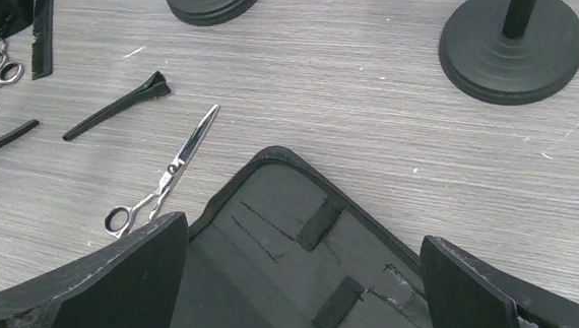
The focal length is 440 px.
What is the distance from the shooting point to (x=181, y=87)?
1.409 ft

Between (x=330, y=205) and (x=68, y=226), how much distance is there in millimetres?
238

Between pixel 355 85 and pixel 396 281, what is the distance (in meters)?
0.176

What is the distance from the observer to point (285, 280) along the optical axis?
0.318 meters

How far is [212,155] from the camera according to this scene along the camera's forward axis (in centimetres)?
38.8

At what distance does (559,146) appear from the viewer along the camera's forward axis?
0.319 meters

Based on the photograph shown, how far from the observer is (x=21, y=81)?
48.6 cm

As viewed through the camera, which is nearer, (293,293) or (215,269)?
(293,293)

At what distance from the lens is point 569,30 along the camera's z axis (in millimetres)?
341

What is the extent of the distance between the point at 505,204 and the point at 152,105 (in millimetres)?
321

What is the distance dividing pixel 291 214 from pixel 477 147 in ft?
0.500

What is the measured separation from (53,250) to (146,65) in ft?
0.646

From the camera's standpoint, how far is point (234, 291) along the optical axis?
324 mm

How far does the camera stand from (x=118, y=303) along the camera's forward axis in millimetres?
101

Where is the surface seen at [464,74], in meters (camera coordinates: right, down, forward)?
(0.139, -0.070, 0.348)

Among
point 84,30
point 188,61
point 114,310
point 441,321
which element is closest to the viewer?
point 114,310

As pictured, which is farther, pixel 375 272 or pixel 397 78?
pixel 397 78

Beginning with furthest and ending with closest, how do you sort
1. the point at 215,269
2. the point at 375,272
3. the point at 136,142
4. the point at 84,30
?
the point at 84,30
the point at 136,142
the point at 215,269
the point at 375,272

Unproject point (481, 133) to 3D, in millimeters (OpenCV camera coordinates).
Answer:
(150, -23, 338)

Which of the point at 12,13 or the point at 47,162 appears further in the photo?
the point at 12,13

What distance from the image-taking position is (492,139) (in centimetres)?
33.4

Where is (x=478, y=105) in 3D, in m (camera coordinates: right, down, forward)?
(0.152, -0.047, 0.349)

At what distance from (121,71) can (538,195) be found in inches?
15.63
